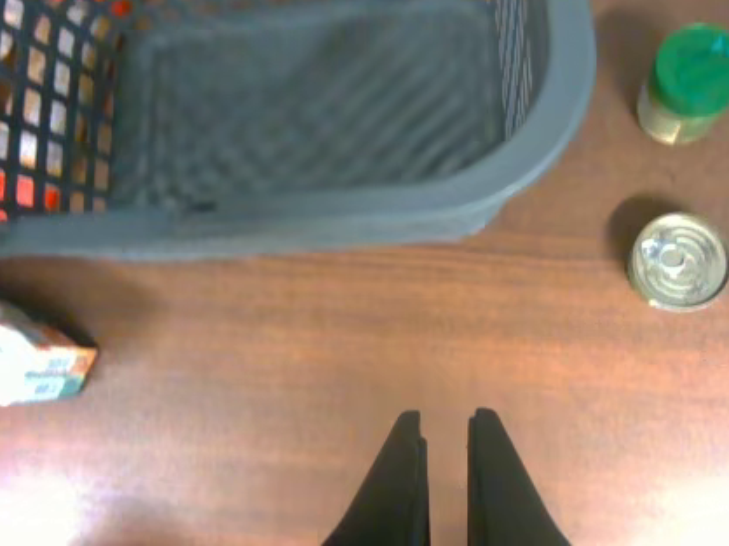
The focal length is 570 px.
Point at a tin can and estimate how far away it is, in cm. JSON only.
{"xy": [679, 267], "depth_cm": 44.4}
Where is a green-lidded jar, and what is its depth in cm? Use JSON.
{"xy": [698, 74], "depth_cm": 41.7}
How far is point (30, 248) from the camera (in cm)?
24.8
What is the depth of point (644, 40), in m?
0.518
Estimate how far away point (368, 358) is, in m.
0.492
